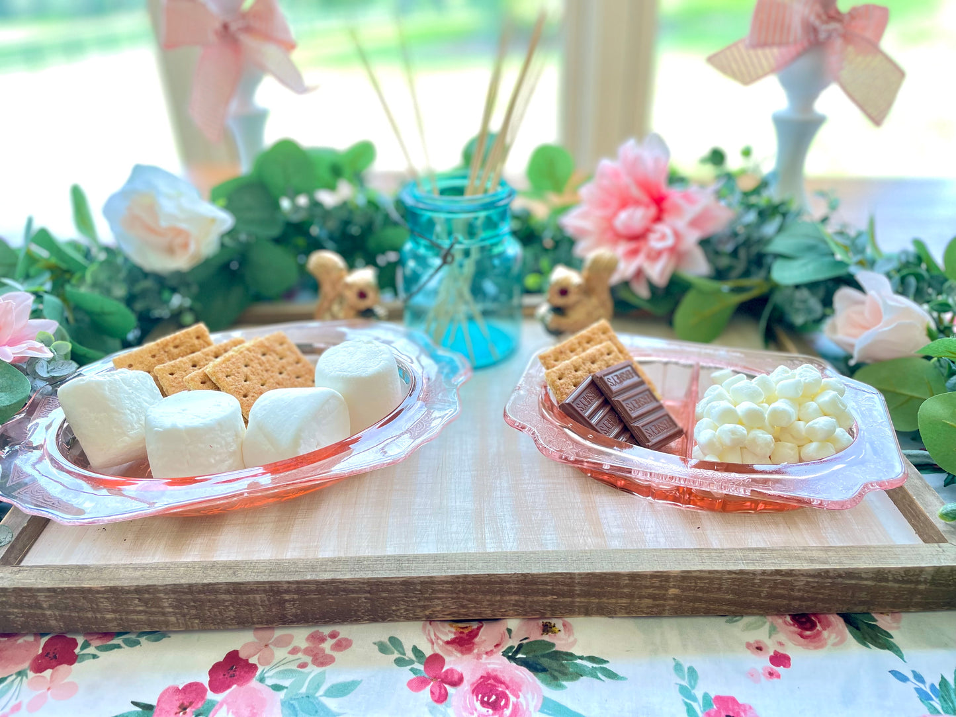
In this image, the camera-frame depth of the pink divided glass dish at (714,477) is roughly 46.6 centimetres.
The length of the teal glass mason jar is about 12.1 centimetres.
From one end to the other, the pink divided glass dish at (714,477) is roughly 19.4 centimetres.
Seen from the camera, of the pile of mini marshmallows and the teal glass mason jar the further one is the teal glass mason jar.
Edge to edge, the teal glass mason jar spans 7.8 centimetres.
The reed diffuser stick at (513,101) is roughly 0.5 centimetres across.
